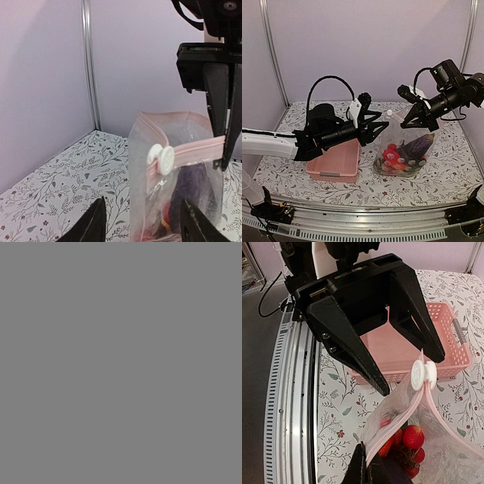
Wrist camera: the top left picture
1. how far left-right is the zipper @ 194,150 relative to the hand
[1] right by 3.1 cm
[2] left by 3.1 cm
[1] right by 3.1 cm
2. how much left or right till im lined up with the white slider @ 162,158
Right by 1.0 cm
3. How far in the gripper's pointing direction does the zipper @ 194,150 lie beyond the fingertips?
2.1 cm
4. Along the gripper's pointing direction, how far is the fingertip plane from the white slider @ 162,158?
0.9 cm
